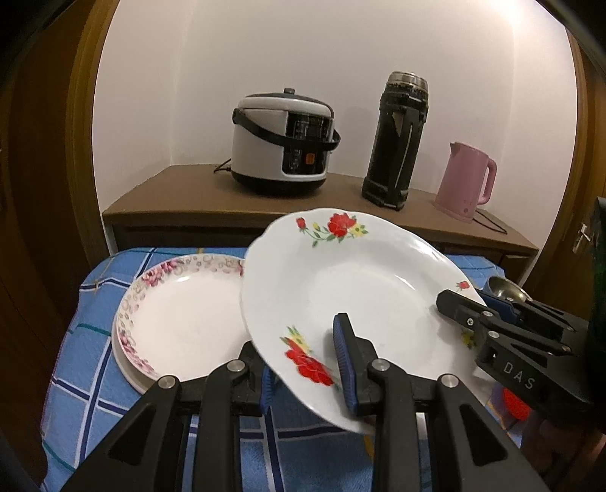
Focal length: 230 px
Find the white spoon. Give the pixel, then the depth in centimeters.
not found
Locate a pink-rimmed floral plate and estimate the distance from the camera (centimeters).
(181, 314), 22 centimetres
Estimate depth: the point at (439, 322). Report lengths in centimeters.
15 centimetres
